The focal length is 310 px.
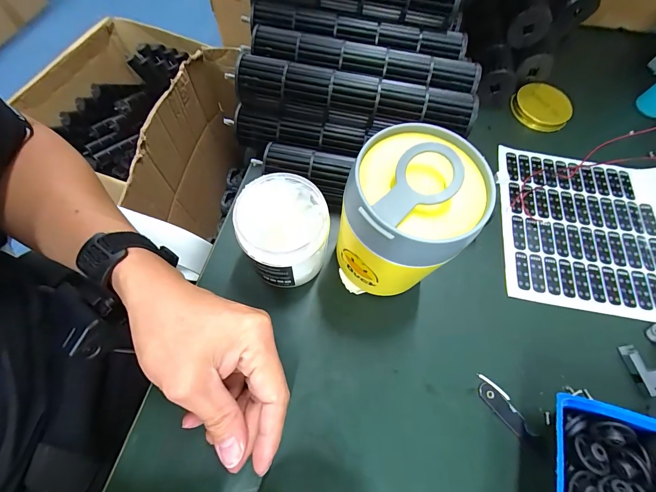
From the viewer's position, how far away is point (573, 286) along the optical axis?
1.016ft

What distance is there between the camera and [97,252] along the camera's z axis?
0.746 feet

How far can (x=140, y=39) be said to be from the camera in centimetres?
111.1

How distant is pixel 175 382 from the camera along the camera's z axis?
194mm

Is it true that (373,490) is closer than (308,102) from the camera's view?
Yes

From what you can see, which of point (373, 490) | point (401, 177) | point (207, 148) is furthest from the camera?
point (207, 148)

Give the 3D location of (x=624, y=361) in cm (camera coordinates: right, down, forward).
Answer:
(27.0, 10.5, 28.2)

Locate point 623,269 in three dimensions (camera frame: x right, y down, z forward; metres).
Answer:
(0.306, 0.024, 0.320)

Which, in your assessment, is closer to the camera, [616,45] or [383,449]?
[383,449]

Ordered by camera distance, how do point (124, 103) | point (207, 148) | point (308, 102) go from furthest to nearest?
point (124, 103)
point (207, 148)
point (308, 102)

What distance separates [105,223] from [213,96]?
0.765 m

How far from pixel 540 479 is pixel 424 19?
429 mm

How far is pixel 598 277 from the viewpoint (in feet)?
1.037

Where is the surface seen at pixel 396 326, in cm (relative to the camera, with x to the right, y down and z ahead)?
(6.1, 7.2, 27.9)

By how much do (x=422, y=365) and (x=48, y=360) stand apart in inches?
14.56

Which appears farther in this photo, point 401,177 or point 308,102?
point 308,102

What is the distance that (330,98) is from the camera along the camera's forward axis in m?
0.293

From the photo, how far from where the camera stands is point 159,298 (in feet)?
0.697

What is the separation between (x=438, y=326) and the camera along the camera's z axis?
0.281 m

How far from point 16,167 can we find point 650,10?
838mm

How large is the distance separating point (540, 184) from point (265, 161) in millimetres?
311

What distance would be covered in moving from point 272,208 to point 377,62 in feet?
0.627

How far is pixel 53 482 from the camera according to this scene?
0.964 feet
